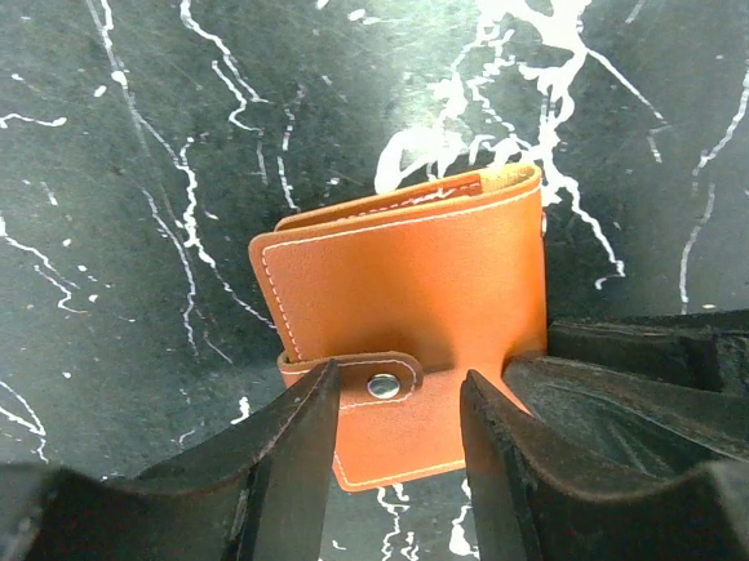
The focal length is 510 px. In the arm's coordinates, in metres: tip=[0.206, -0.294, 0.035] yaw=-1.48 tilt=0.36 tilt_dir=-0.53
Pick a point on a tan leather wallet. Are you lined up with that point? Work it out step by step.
Tan leather wallet: pixel (415, 284)
Spot straight below the gripper: (397, 377)
Gap right in the image ≈ 0.006 m
Gap up in the image ≈ 0.029 m
Image right, in the arm's axes = (cos(yaw), sin(yaw)) = (cos(-1.48), sin(-1.48)) = (0.091, -0.996)
Image up, in the arm's axes = (-sin(yaw), cos(yaw)) = (0.996, 0.091)
Move = gap right · image right + gap up · image up = 0.006 · (0.091, -0.996) + 0.029 · (0.996, 0.091) = (0.029, -0.003) m
New position = tip + move = (0.206, -0.294) + (0.029, -0.003) = (0.235, -0.297) m
Length of the move = √(0.029² + (-0.003)²) = 0.029 m
Lined up (within 0.02 m)? 0.029 ≥ 0.02, so no
